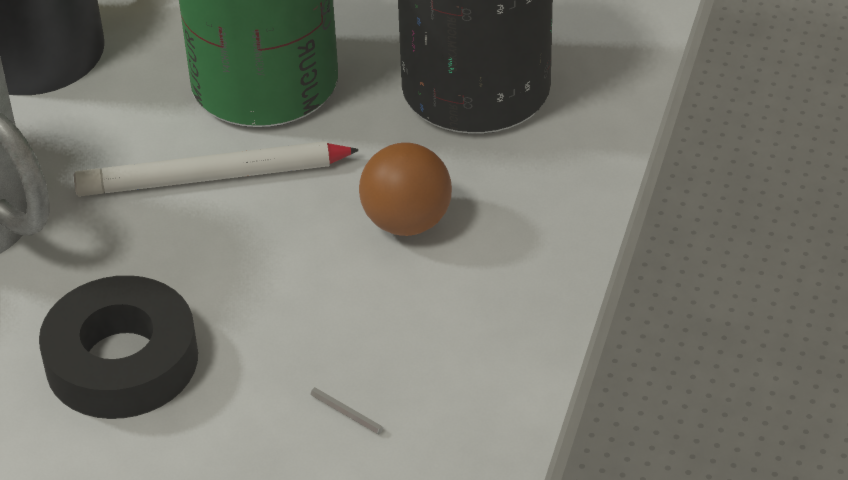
The scene depth at the marker located at [208, 167] is 99.1 cm.
The segment joining the marker located at [208, 167] and the surface at [67, 19] has a length of 11.0 cm.
In the real scene, the ball located at [405, 189] and the surface at [431, 413] are separated by 10.8 cm, point to point.
The z-distance from the camera to the ball located at [405, 189] is 93.9 cm.
The direct distance between the surface at [334, 311] and the surface at [277, 438] works out to 7.6 cm.
The surface at [287, 30] and the surface at [232, 98] sit about 5.0 cm from each other.
